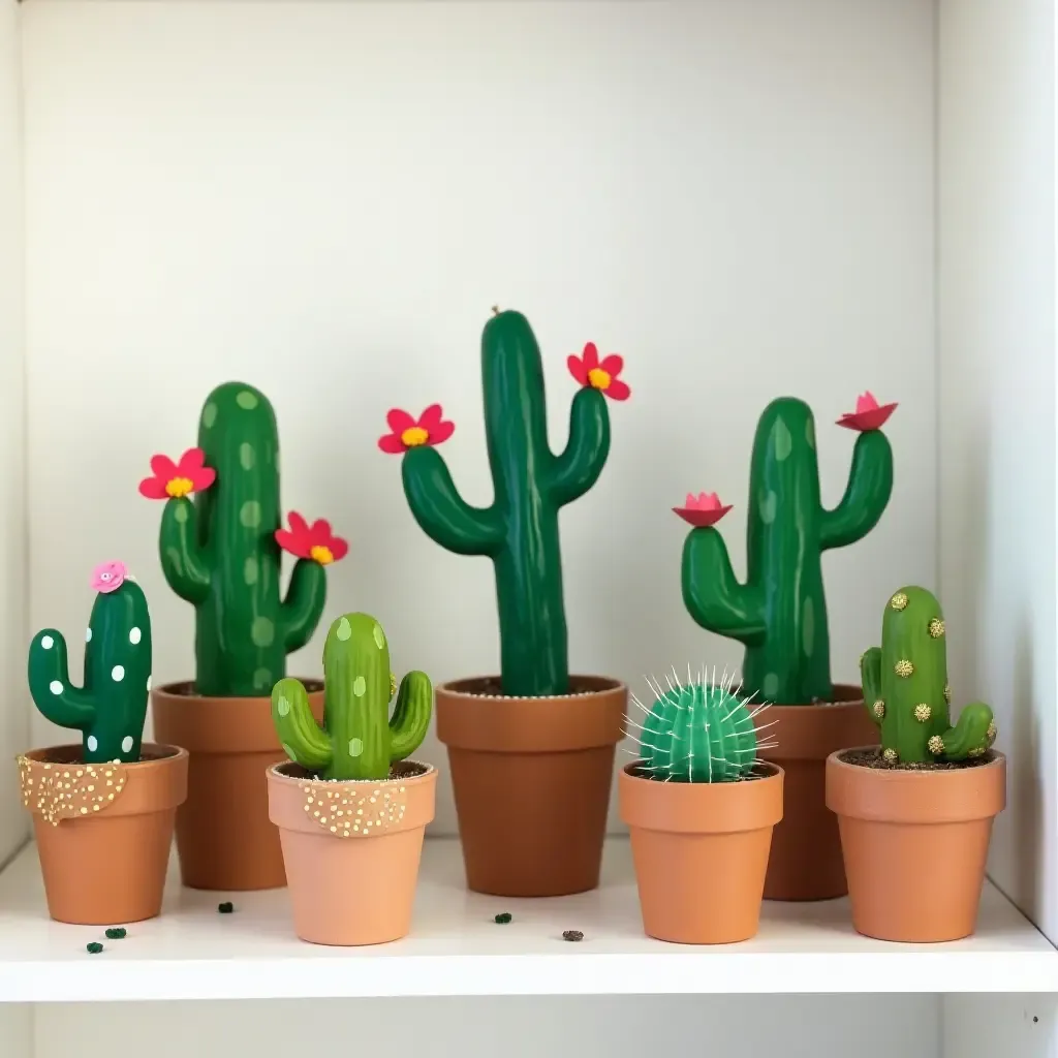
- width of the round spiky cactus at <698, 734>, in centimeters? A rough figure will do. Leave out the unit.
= 5
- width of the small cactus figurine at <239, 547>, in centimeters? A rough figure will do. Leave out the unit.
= 9
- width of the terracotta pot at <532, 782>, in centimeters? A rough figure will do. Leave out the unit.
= 9
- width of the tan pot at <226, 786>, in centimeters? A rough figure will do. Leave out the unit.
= 9
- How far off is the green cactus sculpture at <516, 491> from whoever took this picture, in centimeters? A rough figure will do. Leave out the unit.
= 104
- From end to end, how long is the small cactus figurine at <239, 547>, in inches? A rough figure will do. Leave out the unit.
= 6
